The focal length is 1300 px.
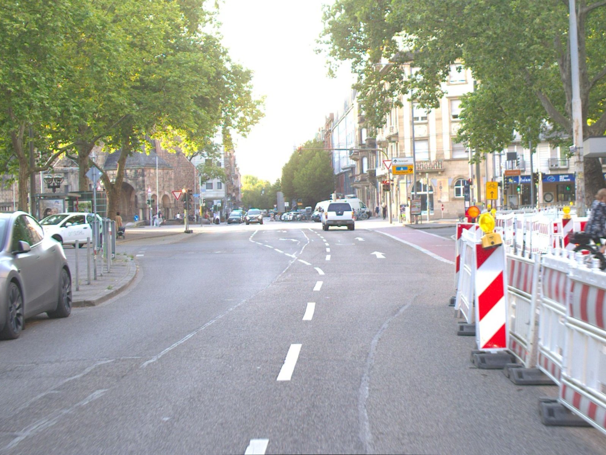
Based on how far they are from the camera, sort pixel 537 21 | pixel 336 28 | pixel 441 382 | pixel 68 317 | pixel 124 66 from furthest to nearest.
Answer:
pixel 124 66 → pixel 336 28 → pixel 537 21 → pixel 68 317 → pixel 441 382

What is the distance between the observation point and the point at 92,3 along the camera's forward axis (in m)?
62.0

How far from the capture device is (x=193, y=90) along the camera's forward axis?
3087 inches

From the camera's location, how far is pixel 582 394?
8.91 meters

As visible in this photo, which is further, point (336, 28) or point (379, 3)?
point (336, 28)

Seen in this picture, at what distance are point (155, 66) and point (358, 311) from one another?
175 ft

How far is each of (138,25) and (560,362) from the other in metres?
61.7

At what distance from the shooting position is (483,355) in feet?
43.4

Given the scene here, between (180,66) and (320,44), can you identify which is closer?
(320,44)

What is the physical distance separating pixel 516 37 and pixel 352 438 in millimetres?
33847

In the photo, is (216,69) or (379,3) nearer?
(379,3)

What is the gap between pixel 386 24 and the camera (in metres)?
47.7

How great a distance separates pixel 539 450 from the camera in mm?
8424

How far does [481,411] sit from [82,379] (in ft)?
12.9

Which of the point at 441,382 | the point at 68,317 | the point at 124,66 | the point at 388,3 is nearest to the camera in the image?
the point at 441,382

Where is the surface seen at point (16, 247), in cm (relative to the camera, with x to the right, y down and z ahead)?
(-366, 26, 1663)

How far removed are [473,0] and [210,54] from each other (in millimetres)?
39507

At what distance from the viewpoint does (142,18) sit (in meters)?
68.5

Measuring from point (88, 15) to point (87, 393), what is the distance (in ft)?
165

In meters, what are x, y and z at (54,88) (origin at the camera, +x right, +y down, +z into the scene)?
(-10.93, -6.05, 57.27)

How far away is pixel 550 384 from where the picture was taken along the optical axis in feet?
36.2

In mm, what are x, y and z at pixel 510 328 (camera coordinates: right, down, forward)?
(1975, 954, 12311)

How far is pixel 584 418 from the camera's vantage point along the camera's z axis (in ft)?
28.5
